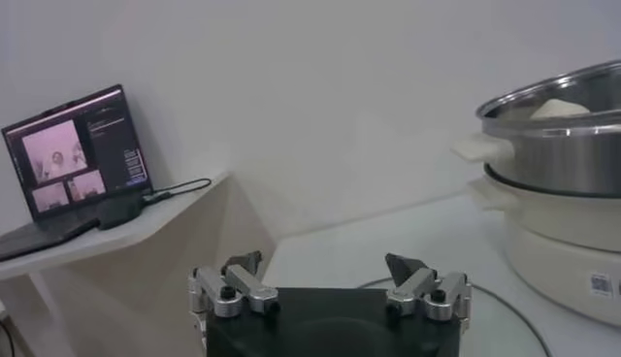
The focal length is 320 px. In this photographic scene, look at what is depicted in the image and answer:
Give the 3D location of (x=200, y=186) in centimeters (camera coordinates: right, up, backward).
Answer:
(-21.2, -1.3, -60.6)

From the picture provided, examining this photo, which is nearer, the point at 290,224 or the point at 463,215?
the point at 463,215

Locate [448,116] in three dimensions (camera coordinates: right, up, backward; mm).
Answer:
(283, 130, -659)

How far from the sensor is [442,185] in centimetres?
70.1

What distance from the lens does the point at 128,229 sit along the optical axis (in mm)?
483

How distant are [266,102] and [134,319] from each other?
2.483 ft

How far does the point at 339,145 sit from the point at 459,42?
311 millimetres

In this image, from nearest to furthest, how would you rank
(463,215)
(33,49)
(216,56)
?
(463,215)
(216,56)
(33,49)

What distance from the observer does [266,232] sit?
79.9 cm

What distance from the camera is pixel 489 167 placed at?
406 millimetres

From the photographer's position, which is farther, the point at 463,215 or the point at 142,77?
the point at 142,77

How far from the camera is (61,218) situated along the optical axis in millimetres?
718

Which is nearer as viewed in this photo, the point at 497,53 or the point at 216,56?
the point at 497,53

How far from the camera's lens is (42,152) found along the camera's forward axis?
78.9 centimetres

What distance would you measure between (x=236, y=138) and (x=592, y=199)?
25.14 inches

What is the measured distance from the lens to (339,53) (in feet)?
2.157

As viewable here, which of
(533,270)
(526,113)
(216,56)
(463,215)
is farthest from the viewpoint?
(216,56)

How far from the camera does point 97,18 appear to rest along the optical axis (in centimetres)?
71.4

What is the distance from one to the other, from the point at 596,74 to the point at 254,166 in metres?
0.625

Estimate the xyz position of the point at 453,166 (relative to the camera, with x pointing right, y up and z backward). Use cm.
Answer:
(30.5, 2.9, -68.6)

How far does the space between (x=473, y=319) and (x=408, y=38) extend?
0.512 metres

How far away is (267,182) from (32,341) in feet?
3.218

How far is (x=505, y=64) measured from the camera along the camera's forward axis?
2.020 feet
